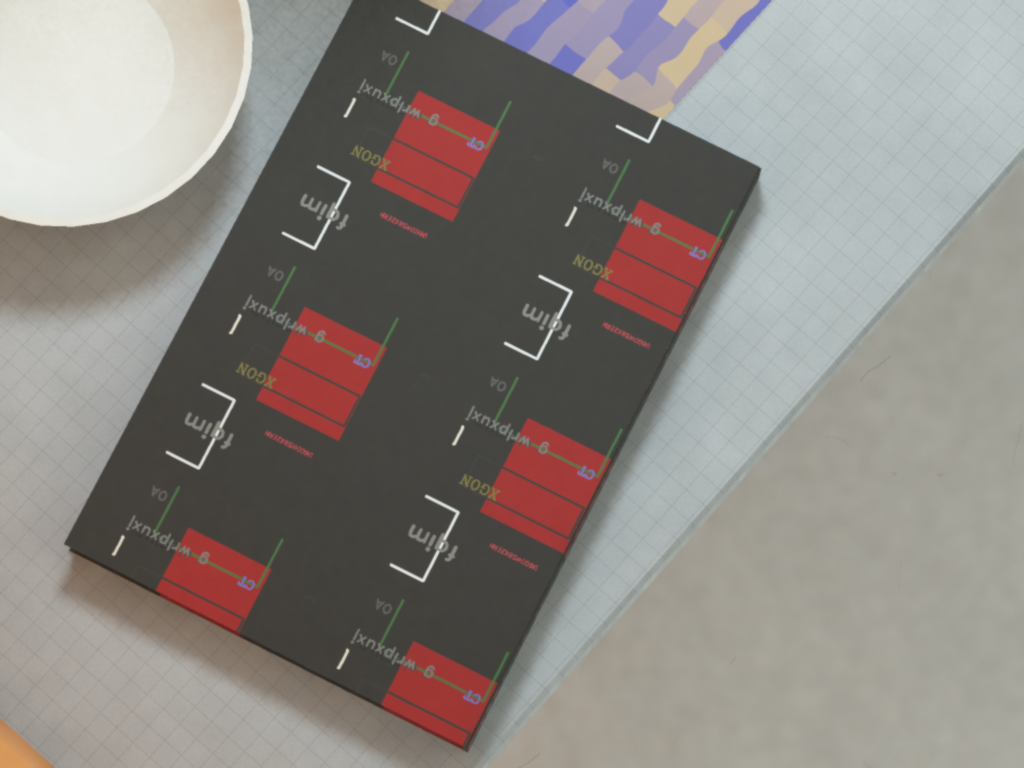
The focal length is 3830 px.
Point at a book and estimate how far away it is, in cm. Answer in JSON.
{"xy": [414, 363], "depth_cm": 145.0}
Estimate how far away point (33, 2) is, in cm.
149.1
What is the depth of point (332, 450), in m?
1.44
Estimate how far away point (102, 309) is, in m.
1.47
